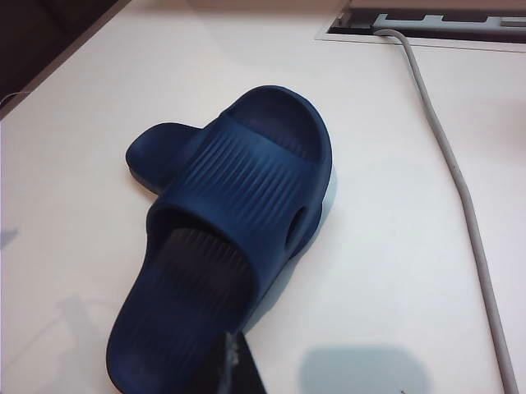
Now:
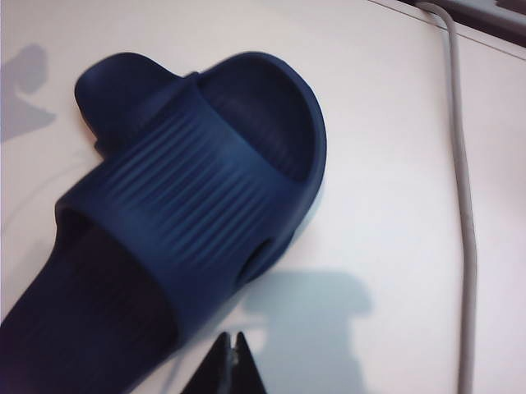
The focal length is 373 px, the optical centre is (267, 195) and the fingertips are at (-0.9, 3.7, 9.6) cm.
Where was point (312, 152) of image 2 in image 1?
[319, 139]
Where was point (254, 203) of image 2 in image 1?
[286, 180]
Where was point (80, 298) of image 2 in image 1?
[173, 288]
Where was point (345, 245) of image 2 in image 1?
[363, 217]
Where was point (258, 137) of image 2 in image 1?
[278, 139]
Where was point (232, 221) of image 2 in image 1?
[273, 195]
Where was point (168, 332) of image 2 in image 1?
[247, 291]
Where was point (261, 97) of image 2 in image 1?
[273, 113]
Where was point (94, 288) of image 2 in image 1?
[182, 278]
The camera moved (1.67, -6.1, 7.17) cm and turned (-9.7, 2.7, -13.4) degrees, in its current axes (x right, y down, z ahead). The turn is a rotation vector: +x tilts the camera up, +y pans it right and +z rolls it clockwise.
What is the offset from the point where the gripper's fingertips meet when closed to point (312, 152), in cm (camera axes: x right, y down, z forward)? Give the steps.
In image 1: (319, 139)
Lens distortion: small
Without the rotation = (319, 139) rotated by (9.7, -2.7, 13.4) degrees = (322, 85)
Parallax in y = 85 - 152 = -67 px
Pixels from centre = 85 - 195 = -110 px
Depth = (focal length * move down - pixels from centre * move ahead) / parallax = (373 * (-6.1) - (-110) * 7.17) / (-67) = (-2275.3 - (-788.7)) / (-67) = -1486.6 / (-67) = 22.2 cm
Right of the camera = (x - centre x) * depth / focal length = (312 - 267) * 22.2 / 373 = 2.7 cm
Down from the camera = (y - centre y) * depth / focal length = (152 - 195) * 22.2 / 373 = -2.6 cm
From the fingertips = (right, down, depth) - fingertips = (2.7, -2.6, 22.2) - (-0.9, 3.7, 9.6) = (3.6, -6.3, 12.6) cm
Between the fingers? no
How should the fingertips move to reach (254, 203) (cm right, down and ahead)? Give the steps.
In image 1: (286, 180)
Lens distortion: small
Without the rotation = (286, 180) rotated by (9.7, -2.7, 13.4) degrees = (279, 119)
Parallax in y = 119 - 203 = -84 px
Pixels from centre = 119 - 195 = -76 px
Depth = (focal length * move down - pixels from centre * move ahead) / parallax = (373 * (-6.1) - (-76) * 7.17) / (-84) = (-2275.3 - (-544.92)) / (-84) = -1730.38 / (-84) = 20.6 cm
Right of the camera = (x - centre x) * depth / focal length = (254 - 267) * 20.6 / 373 = -0.7 cm
Down from the camera = (y - centre y) * depth / focal length = (203 - 195) * 20.6 / 373 = 0.4 cm
From the fingertips = (right, down, depth) - fingertips = (-0.7, 0.4, 20.6) - (-0.9, 3.7, 9.6) = (0.2, -3.3, 11.0) cm
Between the fingers? no
